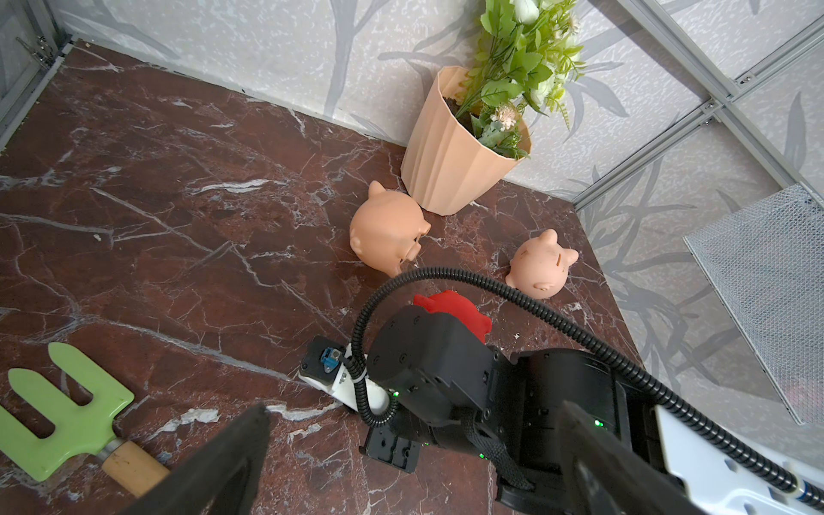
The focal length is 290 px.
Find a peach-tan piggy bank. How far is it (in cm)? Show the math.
Pixel: (387, 228)
Edge pixels: (370, 266), (406, 194)
Size in pixels = sqrt((406 - 370)**2 + (266 - 194)**2) = 80 px
Physical size ~ 11.1 cm
Distance from the camera = focal length * physical size / size in pixels = 290 * 11.1 / 80 = 40.2 cm
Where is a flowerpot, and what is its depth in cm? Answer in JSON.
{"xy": [450, 168], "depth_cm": 47.2}
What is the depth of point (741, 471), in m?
0.156
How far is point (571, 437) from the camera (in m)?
0.085
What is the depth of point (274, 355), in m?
0.343
